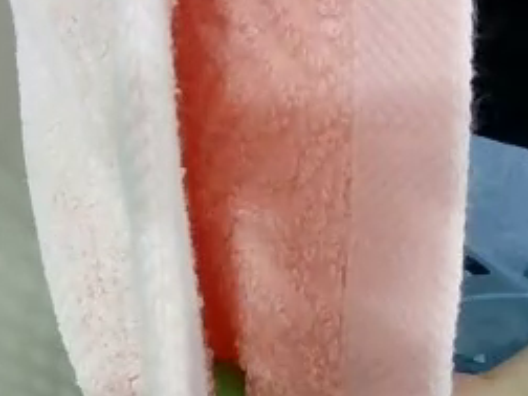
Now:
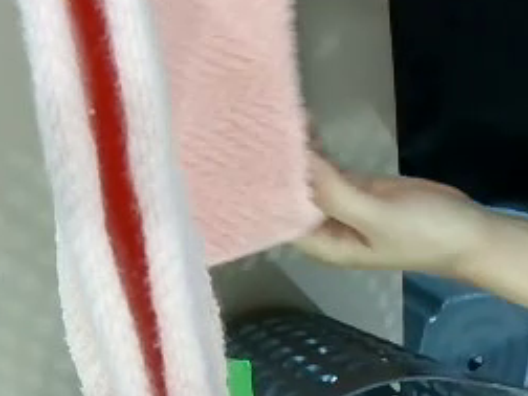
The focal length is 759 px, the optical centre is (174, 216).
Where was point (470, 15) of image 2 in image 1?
[523, 20]
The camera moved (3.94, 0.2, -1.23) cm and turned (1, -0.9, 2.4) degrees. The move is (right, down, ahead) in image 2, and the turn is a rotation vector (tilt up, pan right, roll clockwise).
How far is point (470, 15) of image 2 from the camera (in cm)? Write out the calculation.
Same point in image 1: (523, 20)
Lens distortion: too large to triangulate
Estimated depth ≈ 49.2 cm
